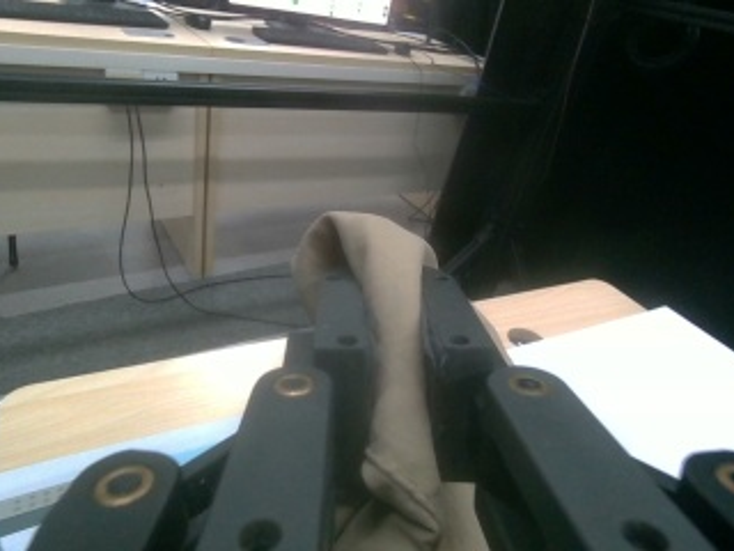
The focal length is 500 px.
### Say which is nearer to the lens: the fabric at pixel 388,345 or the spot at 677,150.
The fabric at pixel 388,345.

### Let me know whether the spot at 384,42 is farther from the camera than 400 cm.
No.

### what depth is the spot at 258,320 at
Roughly 150.1 cm.

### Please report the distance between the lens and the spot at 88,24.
Roughly 118.4 cm.

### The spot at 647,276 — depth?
Roughly 137.0 cm.

